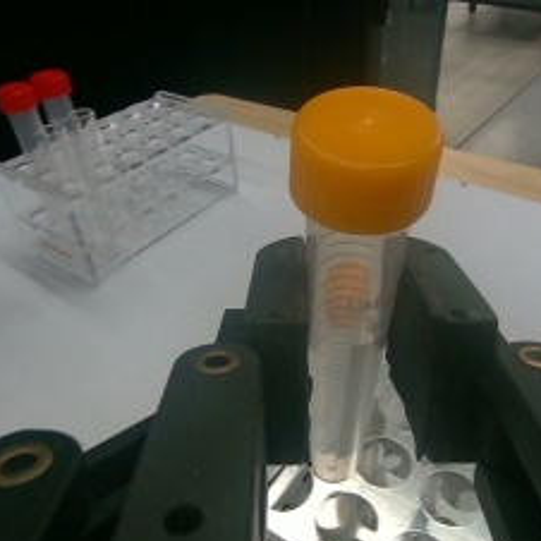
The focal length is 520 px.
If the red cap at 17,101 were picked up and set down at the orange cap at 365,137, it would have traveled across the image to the right.
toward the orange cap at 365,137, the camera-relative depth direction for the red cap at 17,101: closer
